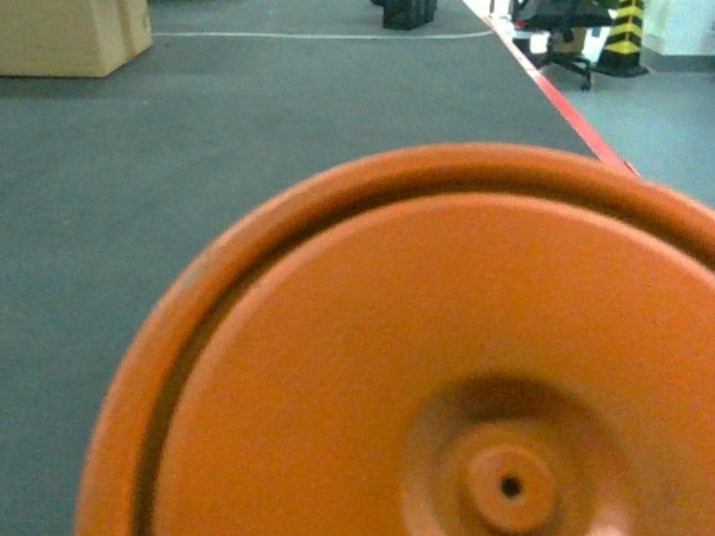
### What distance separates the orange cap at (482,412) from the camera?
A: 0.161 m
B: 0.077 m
B

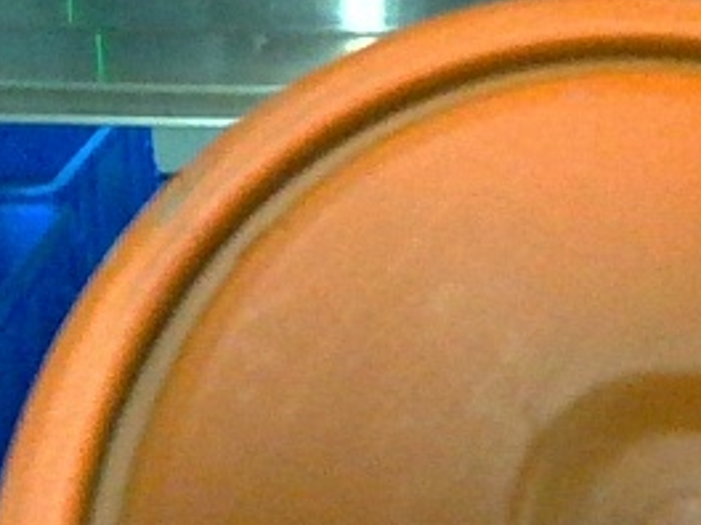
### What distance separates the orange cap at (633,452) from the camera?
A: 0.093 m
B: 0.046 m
A

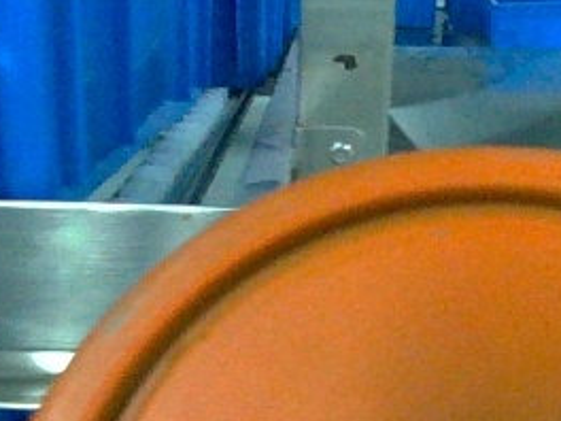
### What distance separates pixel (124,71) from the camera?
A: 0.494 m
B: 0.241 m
A

